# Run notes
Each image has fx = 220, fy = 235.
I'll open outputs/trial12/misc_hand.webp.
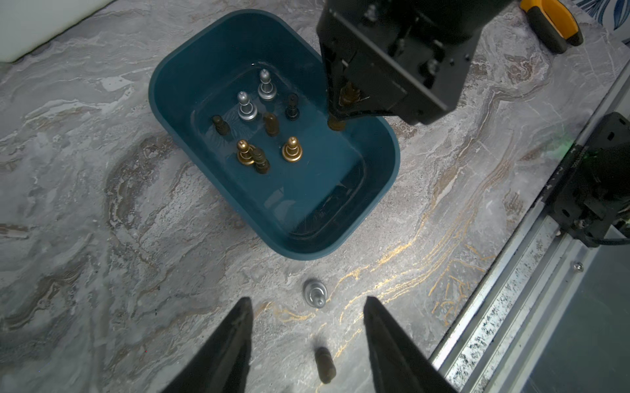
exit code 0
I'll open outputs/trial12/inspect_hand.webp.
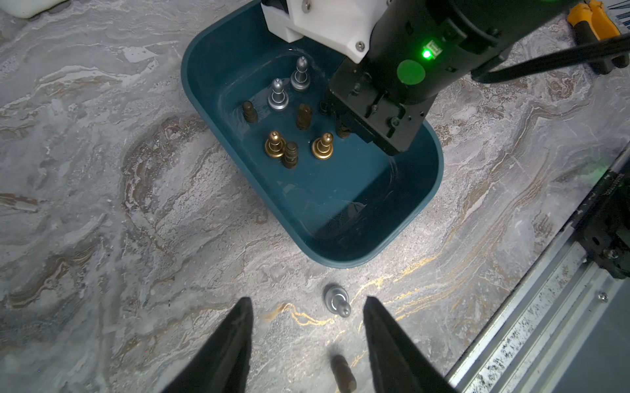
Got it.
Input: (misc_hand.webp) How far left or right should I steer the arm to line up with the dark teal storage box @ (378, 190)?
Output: Right: 6.5 centimeters
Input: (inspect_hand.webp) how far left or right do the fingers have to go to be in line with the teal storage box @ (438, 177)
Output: Right: 11.6 centimeters
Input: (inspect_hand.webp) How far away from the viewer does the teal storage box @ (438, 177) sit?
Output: 19.9 centimeters
